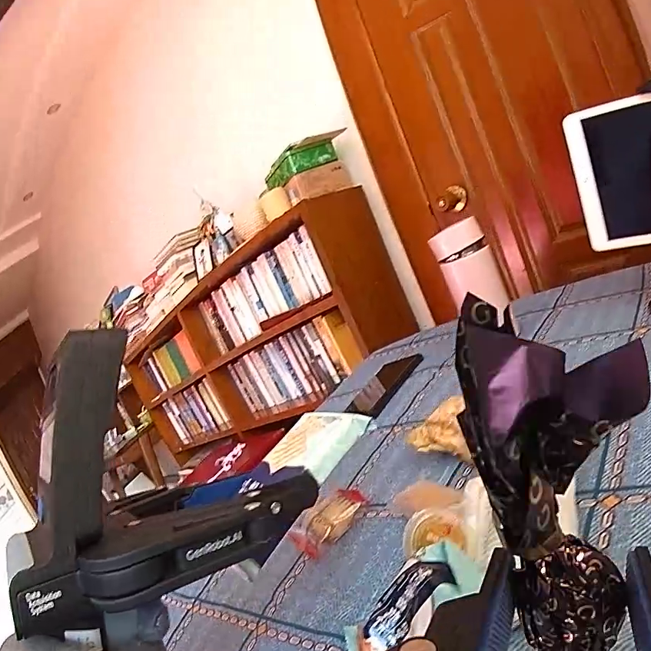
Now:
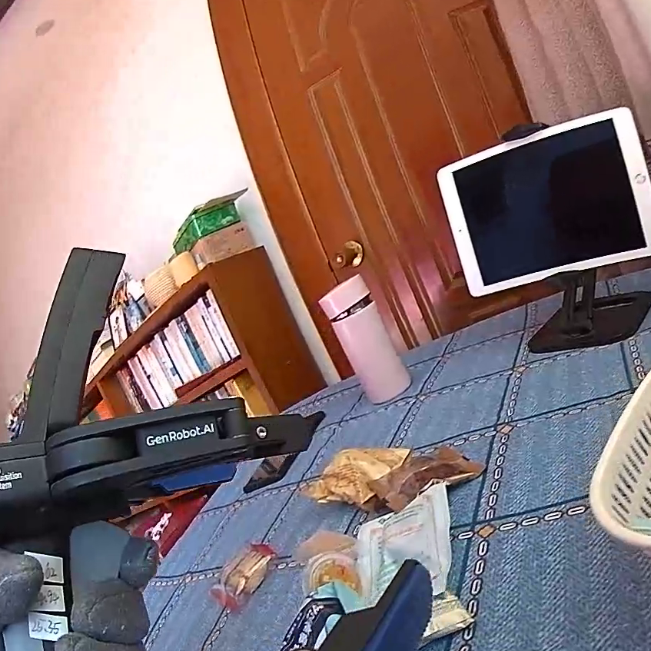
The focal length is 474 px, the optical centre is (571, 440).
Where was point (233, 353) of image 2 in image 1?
[324, 289]
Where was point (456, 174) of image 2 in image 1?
[584, 122]
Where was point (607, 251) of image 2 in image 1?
out of view
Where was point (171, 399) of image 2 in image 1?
[255, 334]
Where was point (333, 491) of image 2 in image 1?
[437, 440]
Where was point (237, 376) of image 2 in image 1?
[327, 313]
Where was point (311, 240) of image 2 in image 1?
[412, 182]
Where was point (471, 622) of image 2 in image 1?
hidden
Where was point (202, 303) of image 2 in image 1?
[294, 238]
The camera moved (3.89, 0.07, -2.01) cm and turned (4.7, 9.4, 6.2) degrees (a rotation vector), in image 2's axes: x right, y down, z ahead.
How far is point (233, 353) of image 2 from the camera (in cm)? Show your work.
In image 1: (324, 289)
Lens distortion: too large to triangulate
Depth by eye ≈ 101.4 cm
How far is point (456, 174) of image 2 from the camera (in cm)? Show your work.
In image 1: (584, 122)
Lens distortion: too large to triangulate
Depth by eye ≈ 47.3 cm
